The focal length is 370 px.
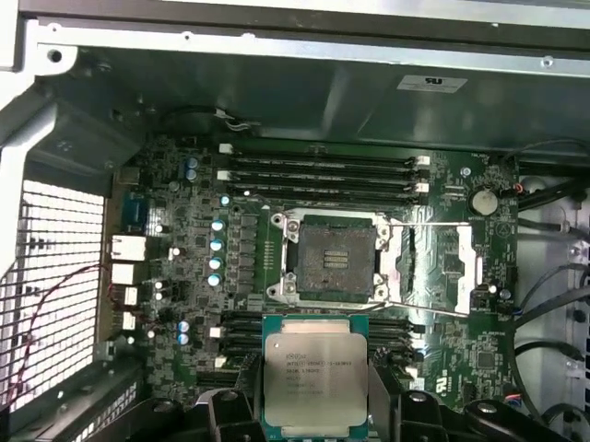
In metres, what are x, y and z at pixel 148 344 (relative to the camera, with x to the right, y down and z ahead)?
(-0.112, 0.092, 0.280)

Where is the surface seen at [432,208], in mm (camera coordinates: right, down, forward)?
(109, -14, 287)

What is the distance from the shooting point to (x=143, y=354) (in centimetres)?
28.0

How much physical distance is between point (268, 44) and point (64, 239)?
157 millimetres

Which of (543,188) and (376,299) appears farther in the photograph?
(543,188)

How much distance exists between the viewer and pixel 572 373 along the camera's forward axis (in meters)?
0.30

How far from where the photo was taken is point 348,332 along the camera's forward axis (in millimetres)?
153

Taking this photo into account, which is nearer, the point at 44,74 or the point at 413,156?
the point at 44,74

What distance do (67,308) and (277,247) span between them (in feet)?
0.47

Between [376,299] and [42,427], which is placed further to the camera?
[376,299]

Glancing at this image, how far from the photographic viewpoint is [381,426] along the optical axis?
0.12 metres

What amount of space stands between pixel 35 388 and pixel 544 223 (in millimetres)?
371

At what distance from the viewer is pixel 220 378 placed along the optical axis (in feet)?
0.91

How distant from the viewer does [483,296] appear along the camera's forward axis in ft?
0.94

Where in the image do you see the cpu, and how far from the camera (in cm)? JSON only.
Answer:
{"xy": [315, 373], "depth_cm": 15.0}

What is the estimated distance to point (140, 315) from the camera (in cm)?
27.4

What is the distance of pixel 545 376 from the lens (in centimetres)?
29.7

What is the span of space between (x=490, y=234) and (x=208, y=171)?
0.23m

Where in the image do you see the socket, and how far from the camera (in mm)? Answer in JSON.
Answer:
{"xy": [332, 259], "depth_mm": 282}
